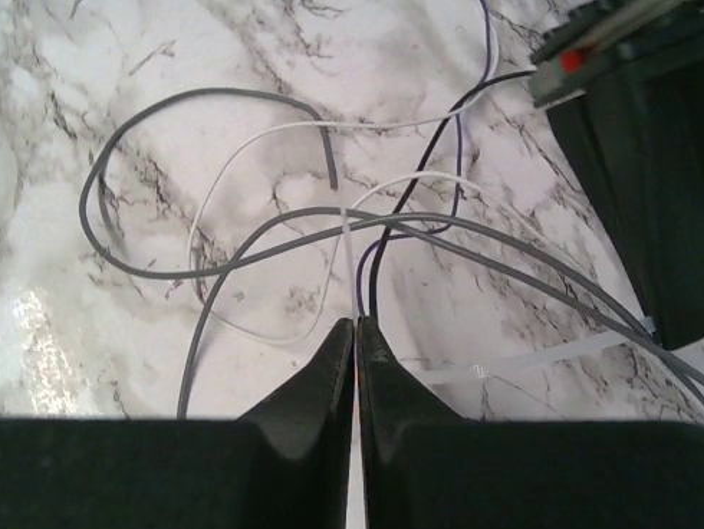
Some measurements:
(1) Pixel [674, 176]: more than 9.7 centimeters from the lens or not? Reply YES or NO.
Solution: YES
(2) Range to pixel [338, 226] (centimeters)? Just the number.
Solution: 25.2
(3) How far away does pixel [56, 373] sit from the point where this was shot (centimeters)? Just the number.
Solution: 22.3
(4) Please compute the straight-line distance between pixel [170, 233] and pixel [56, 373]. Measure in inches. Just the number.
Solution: 2.8
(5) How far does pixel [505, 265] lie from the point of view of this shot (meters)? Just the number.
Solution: 0.247
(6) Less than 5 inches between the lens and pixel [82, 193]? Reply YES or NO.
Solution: NO
